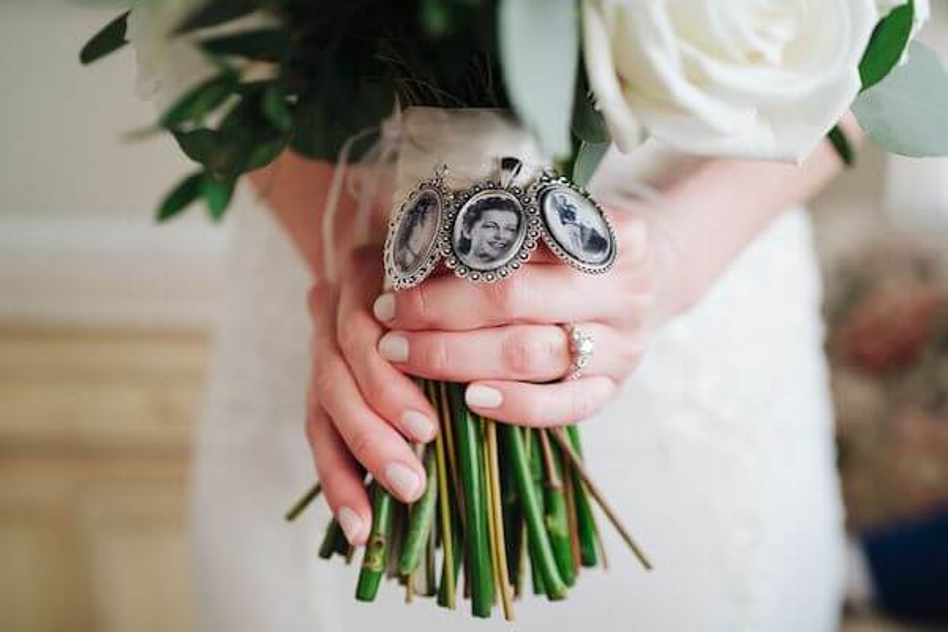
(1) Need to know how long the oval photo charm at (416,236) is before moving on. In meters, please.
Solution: Approx. 0.037 m
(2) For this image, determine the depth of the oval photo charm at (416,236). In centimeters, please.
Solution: Approx. 51.5 cm
